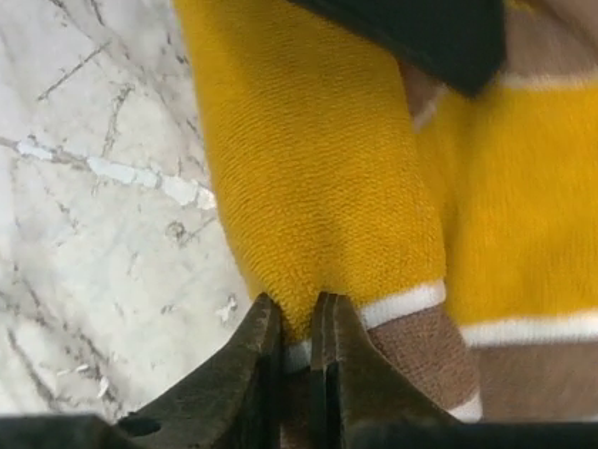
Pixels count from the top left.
1. If I'm looking through this camera, how far away is the towel located at (565, 197)? Measure in cm.
15.1
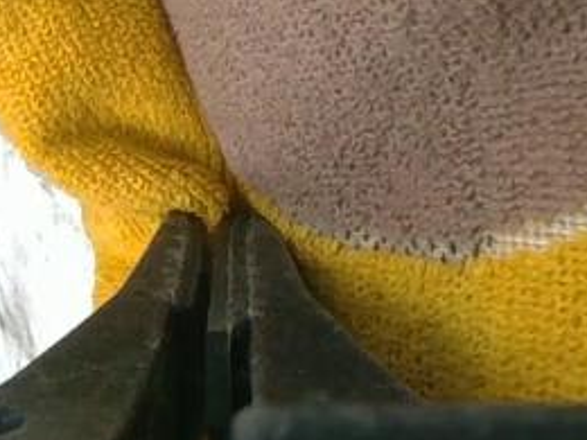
2. If I'm looking through this camera, how far away is the spot at pixel (511, 289)? Measure in cm.
10.6
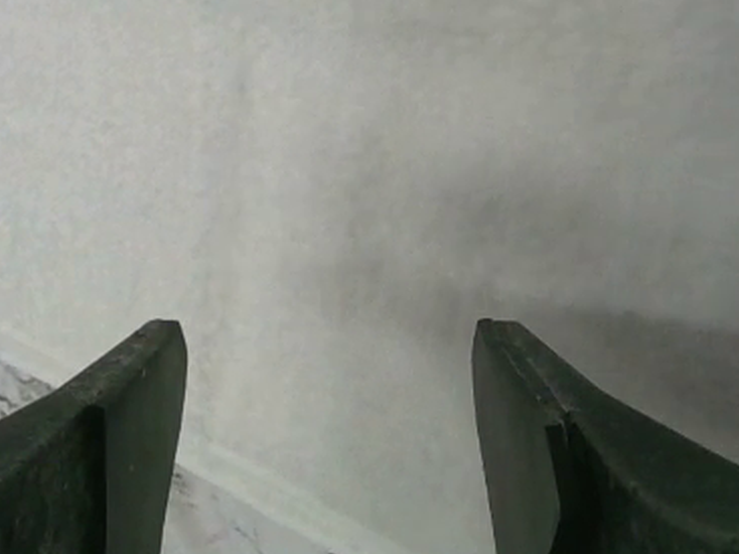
3. If I'm looking through this camera, how far away is the towel located at (417, 121)? Measure in cm.
17.4
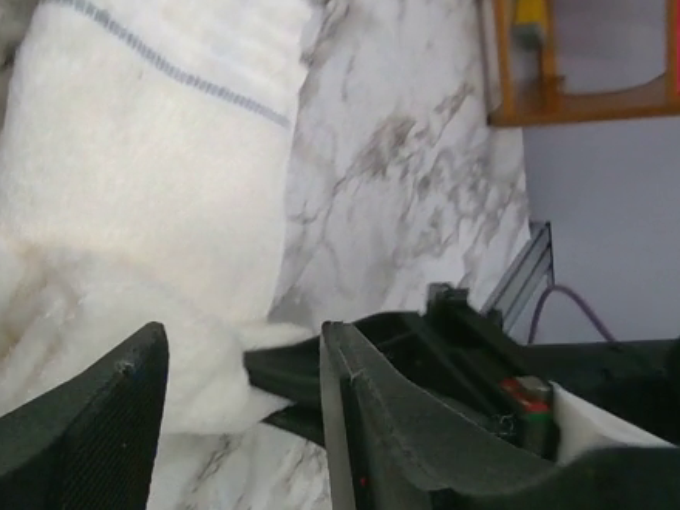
4. If I'm looking through this camera, how far away is the towel located at (139, 136)? Measure in cm.
24.3
